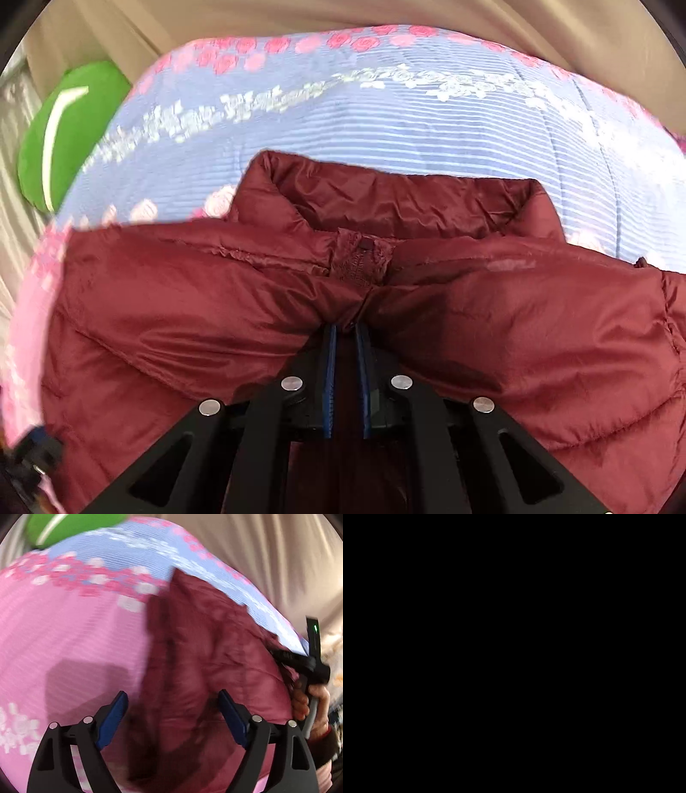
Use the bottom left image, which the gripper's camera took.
Tell me how far into the scene the spot at pixel <248, 574> sits, measured from the camera. Answer in centimeters. A rough figure will do. Just the number.

43

Check the photo: how much farther is the spot at pixel <283, 599> than the jacket located at <205, 654> in centimeters? A rough figure will do. Just the number.

30

Relative to the spot at pixel <84, 648>, how far back does the spot at pixel <80, 595> sit in centimeters? A rough figure will do. Just the number.

3

i need the depth for the spot at pixel <202, 574>
Answer in centimeters. A rough figure will do. Just the number.

35

